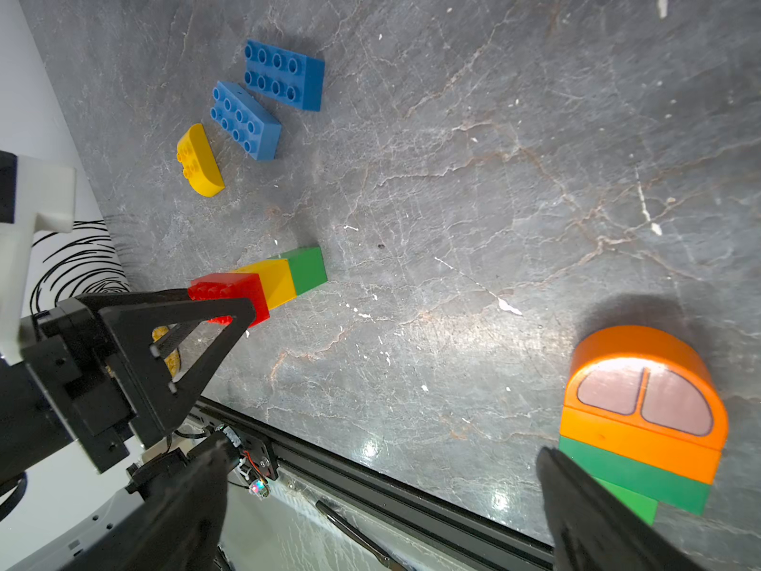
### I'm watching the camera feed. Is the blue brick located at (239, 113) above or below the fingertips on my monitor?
above

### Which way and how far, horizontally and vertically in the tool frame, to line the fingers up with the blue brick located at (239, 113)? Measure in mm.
left: 124 mm, then up: 88 mm

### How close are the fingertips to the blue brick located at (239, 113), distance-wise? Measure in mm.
roughly 281 mm

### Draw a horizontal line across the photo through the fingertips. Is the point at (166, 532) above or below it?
below

